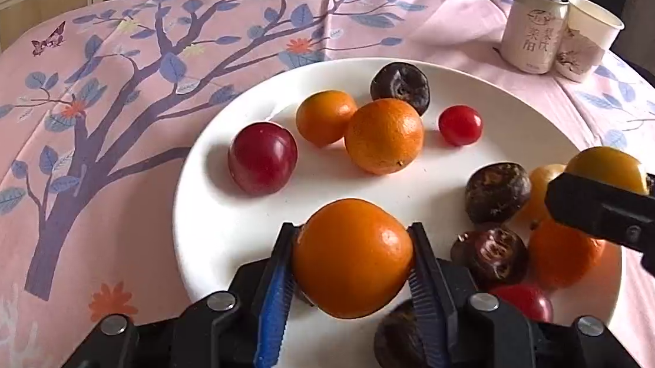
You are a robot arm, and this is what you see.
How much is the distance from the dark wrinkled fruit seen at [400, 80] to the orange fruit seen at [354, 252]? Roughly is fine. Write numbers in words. Seven inches.
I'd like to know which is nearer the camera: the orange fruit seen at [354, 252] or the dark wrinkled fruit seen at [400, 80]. The orange fruit.
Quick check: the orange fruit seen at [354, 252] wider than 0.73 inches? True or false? True.
